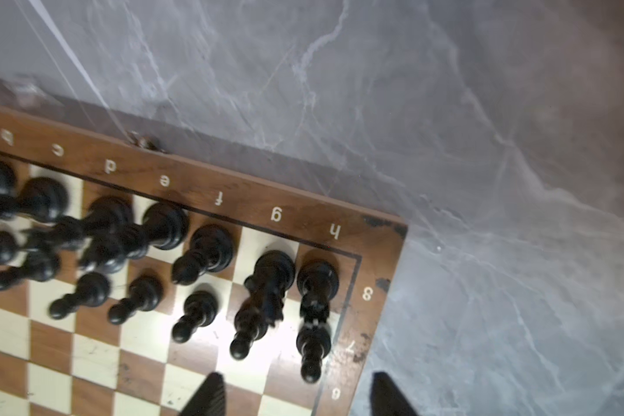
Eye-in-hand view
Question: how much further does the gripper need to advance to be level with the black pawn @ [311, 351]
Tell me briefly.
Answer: Roughly 1.5cm ahead of the tips.

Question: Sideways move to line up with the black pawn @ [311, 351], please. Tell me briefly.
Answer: 0.7cm right, more or less.

